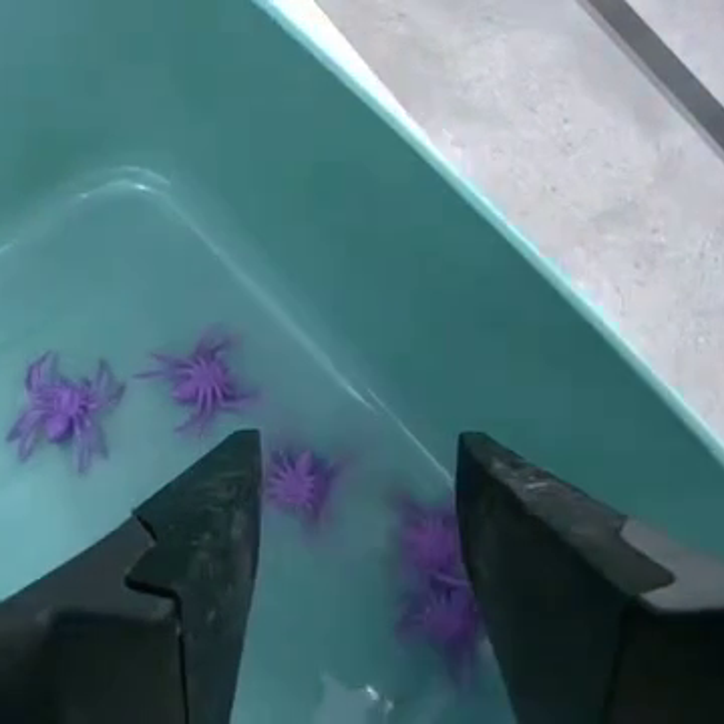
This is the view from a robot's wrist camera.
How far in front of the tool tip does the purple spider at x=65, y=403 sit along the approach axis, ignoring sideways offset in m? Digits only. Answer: 0.066
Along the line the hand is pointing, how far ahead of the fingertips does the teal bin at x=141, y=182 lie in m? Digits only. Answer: 0.106
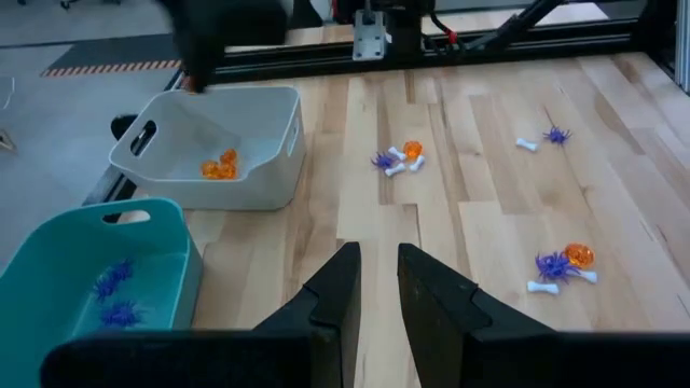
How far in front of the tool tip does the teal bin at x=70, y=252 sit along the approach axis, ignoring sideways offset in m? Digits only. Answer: 0.202
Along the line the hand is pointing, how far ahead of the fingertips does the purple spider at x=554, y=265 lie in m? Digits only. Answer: 0.180
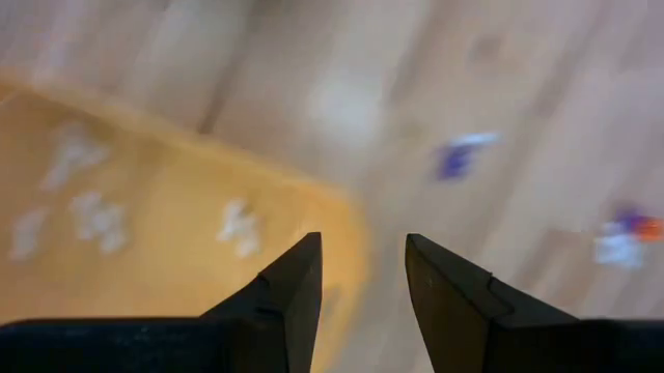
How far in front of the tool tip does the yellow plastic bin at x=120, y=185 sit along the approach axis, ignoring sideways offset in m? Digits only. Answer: 0.078
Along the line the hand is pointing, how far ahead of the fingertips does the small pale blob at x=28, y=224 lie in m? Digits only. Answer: 0.064
